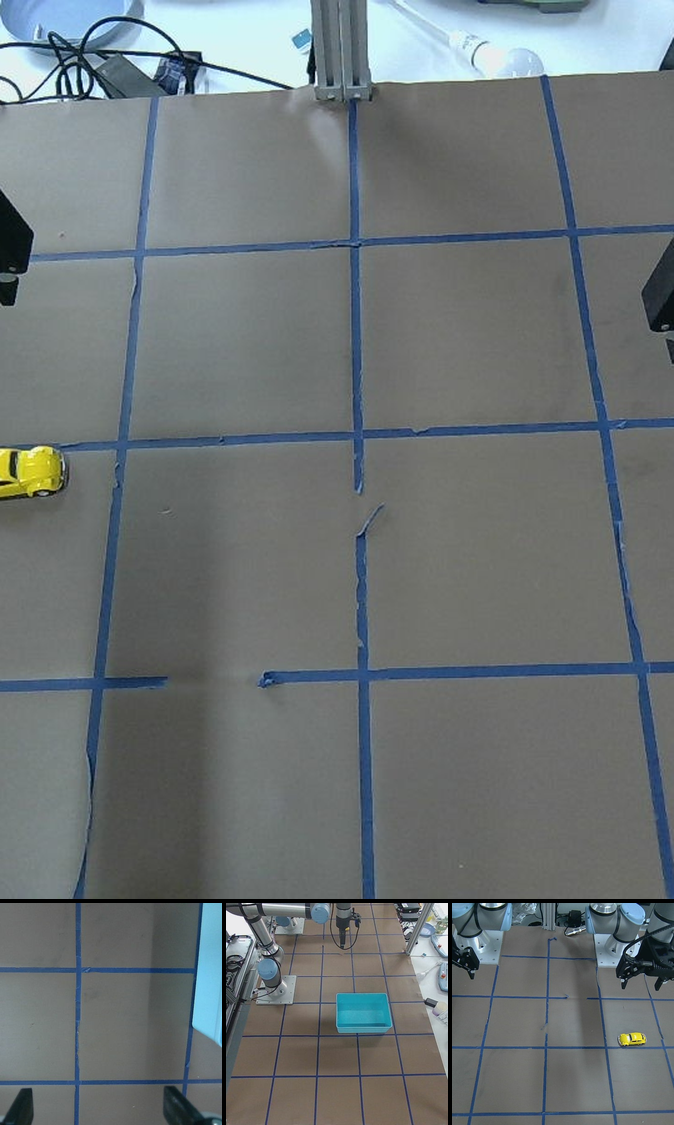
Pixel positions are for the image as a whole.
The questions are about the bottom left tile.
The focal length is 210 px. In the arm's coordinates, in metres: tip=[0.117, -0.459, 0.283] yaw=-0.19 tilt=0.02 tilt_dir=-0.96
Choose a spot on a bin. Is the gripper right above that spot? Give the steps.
Bin: at (213, 972)
Going straight down, the gripper lands at: (84, 1026)
Offset right in the picture: about 0.224 m
Offset up in the picture: about 0.104 m
Picture right, in the arm's axes = (cos(yaw), sin(yaw)) = (cos(-0.19), sin(-0.19)) = (0.982, -0.189)
Picture up, in the arm's axes = (-sin(yaw), cos(yaw)) = (0.189, 0.982)
Move = offset right * picture right + offset up * picture up = 0.224 * (0.982, -0.189) + 0.104 * (0.189, 0.982) = (0.240, 0.060) m
Goal = tip + move = (0.117, -0.459) + (0.240, 0.060) = (0.357, -0.399) m
Length of the move = sqrt(0.240^2 + 0.060^2) = 0.247 m
Lined up (within 0.02 m)? 0.247 >= 0.02, so no
